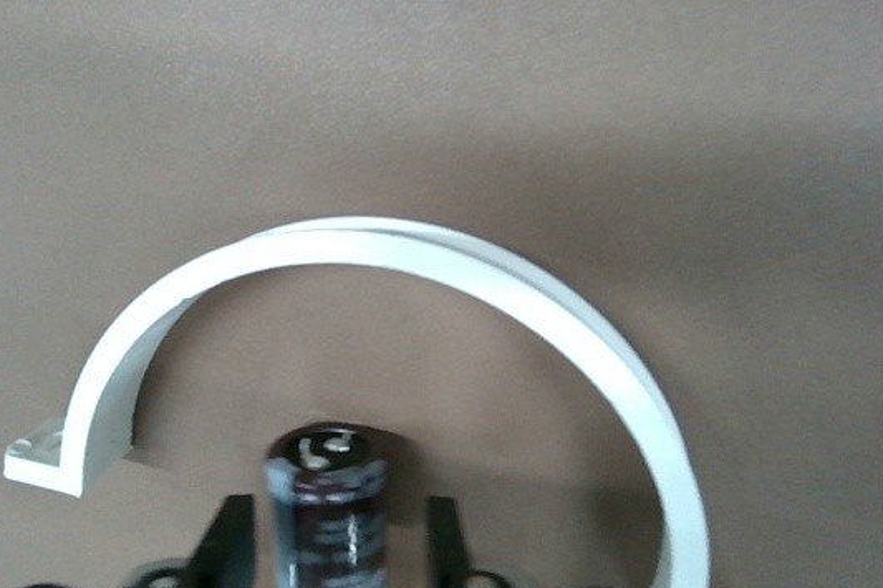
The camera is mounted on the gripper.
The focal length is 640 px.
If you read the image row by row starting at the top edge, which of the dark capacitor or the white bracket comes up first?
the white bracket
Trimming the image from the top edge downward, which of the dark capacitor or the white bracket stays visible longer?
the dark capacitor
